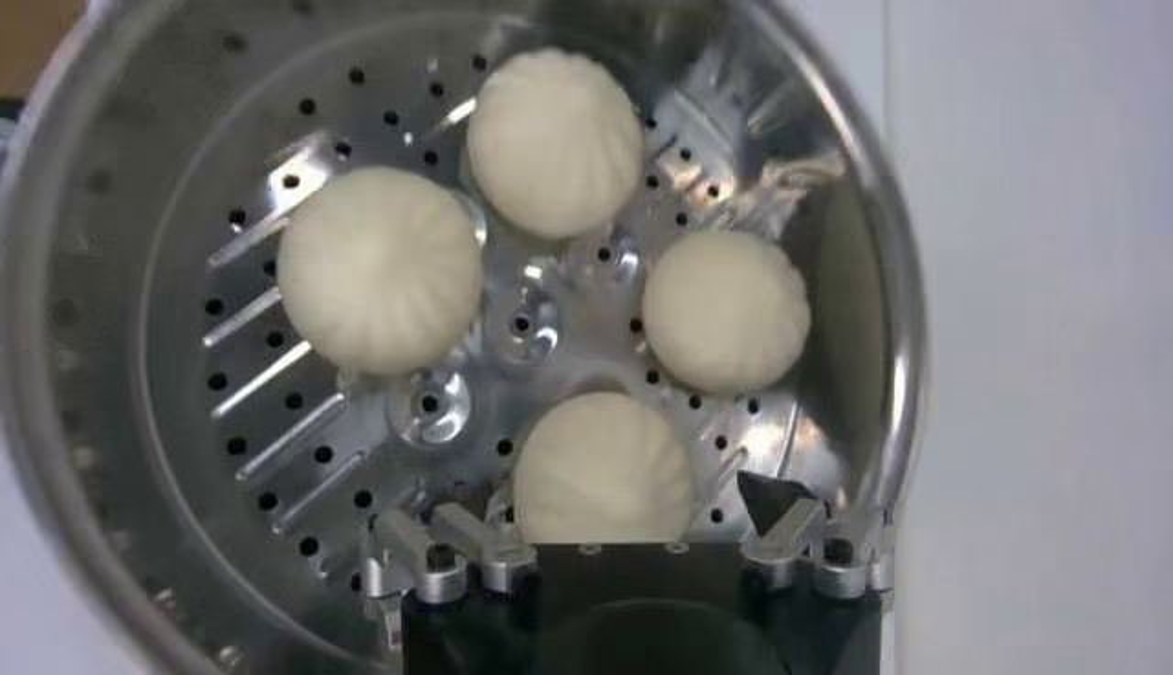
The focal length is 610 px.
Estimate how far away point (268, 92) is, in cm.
24.0
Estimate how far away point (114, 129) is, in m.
0.179
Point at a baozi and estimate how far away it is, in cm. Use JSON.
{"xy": [376, 270], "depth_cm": 20.4}
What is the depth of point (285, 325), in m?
0.236
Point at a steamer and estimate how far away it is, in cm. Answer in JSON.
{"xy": [200, 221], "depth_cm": 22.9}
